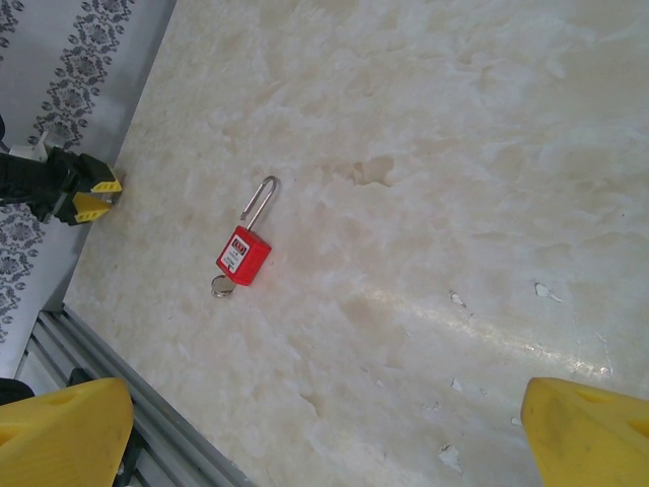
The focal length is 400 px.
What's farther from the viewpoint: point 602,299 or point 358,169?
point 358,169
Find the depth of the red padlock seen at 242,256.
roughly 373 mm
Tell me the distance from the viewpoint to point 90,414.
roughly 77 mm
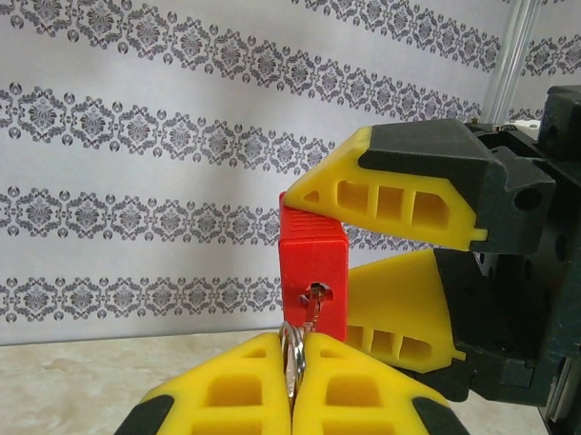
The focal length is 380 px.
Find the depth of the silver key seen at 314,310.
roughly 114 mm
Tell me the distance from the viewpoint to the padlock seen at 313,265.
roughly 111 mm
